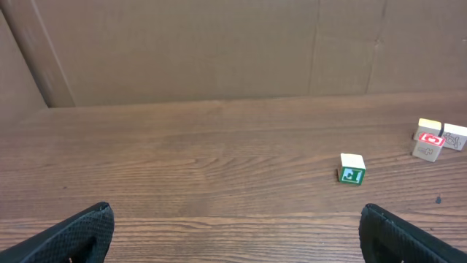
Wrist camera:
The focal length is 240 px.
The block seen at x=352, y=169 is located 278 millimeters from the end effector's fingertips.
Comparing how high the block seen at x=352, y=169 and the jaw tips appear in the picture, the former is higher.
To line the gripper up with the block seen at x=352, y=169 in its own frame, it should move 161 millimeters right and 114 millimeters down.
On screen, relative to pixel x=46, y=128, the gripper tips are lower.
